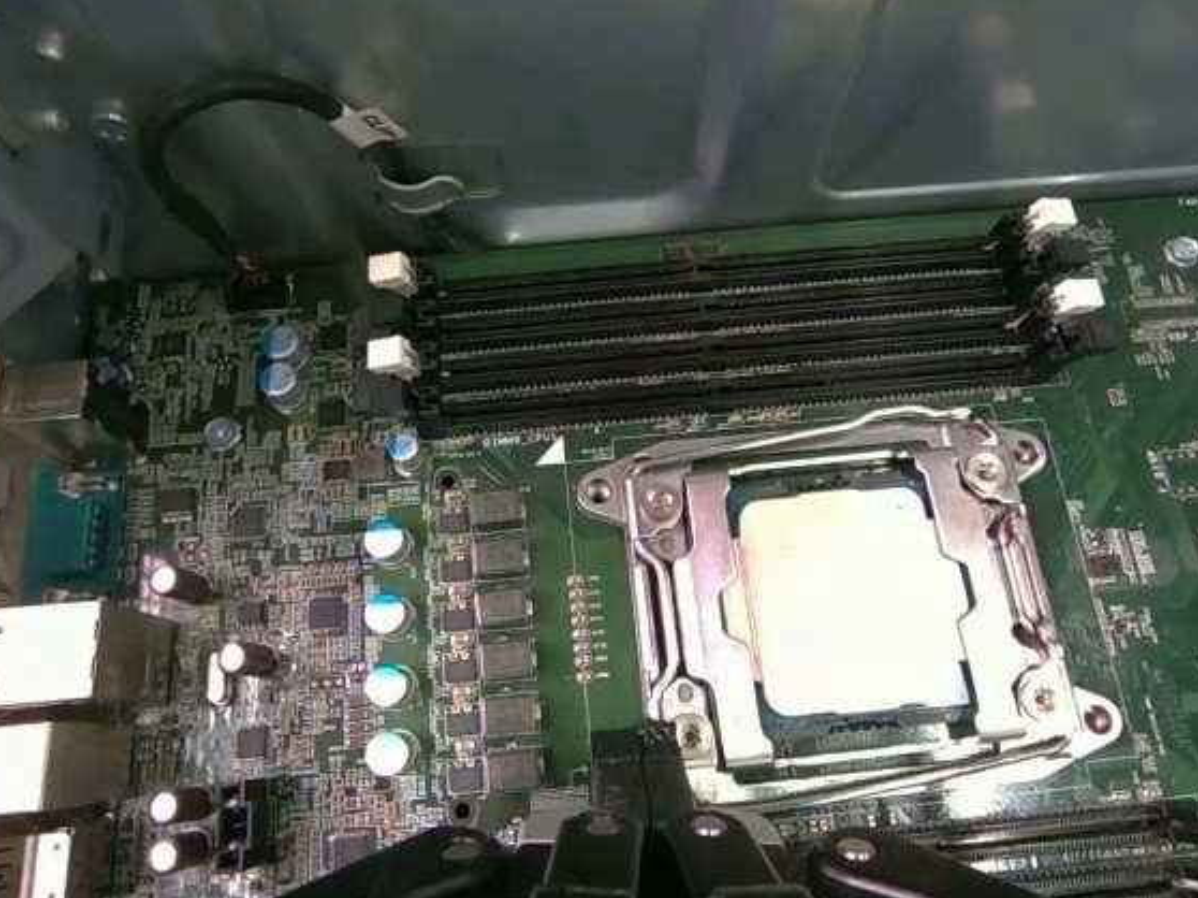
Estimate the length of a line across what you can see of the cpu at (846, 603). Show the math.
Actual span ≈ 4.4 cm
Edge pixels: (839, 488), (854, 711)
Apparent span = sqrt((854 - 839)^2 + (711 - 488)^2) = 224 px
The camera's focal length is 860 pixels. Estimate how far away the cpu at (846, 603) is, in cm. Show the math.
Distance from the camera = focal length * actual span / apparent span = 860 * 4.4 / 224 = 16.9 cm
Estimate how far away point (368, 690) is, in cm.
16.3
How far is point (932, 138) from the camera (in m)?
0.184
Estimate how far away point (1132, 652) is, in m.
0.172
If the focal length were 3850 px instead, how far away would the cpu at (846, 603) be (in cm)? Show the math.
Distance from the camera = focal length * actual span / apparent span = 3850 * 4.4 / 224 = 75.6 cm
